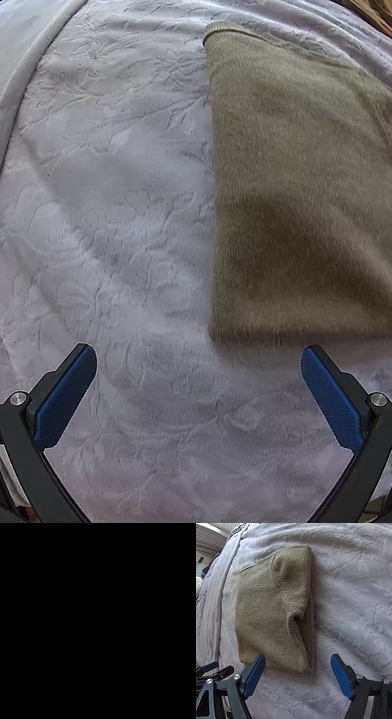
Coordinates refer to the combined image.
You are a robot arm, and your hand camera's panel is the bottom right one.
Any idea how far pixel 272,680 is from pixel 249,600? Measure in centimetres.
Around 18.3 cm.
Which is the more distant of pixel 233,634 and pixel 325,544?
Pixel 233,634 is further away.
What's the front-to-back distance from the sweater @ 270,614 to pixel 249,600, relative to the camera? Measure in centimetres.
That's about 3.5 cm.
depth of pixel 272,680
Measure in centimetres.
Depth: 18.5 cm.
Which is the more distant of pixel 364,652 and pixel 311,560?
Pixel 311,560, I'd say.
